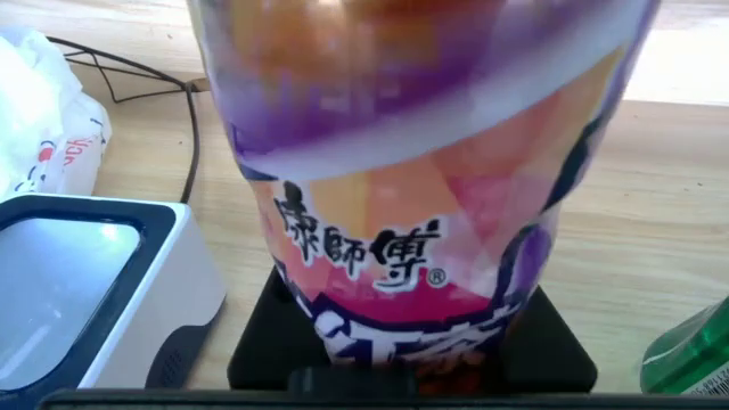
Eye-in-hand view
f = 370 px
Looking at this photo, what's the depth of the spot at pixel (x=142, y=198)? Answer in a sentence. Answer: The camera is separated from the spot at pixel (x=142, y=198) by 29.9 centimetres.
Let me check the distance from the spot at pixel (x=703, y=246) to the spot at pixel (x=142, y=198). Reply in plain English. Answer: Straight-line distance, the spot at pixel (x=703, y=246) to the spot at pixel (x=142, y=198): 40.9 centimetres.
Could you tell me how far apart the spot at pixel (x=566, y=253) and the spot at pixel (x=91, y=272) really are? Answer in a sentence. Answer: The straight-line distance between the spot at pixel (x=566, y=253) and the spot at pixel (x=91, y=272) is 26.0 centimetres.
depth from camera for the spot at pixel (x=164, y=152)
Answer in a sentence. Answer: From the viewpoint of this photo, the spot at pixel (x=164, y=152) is 35.7 centimetres away.
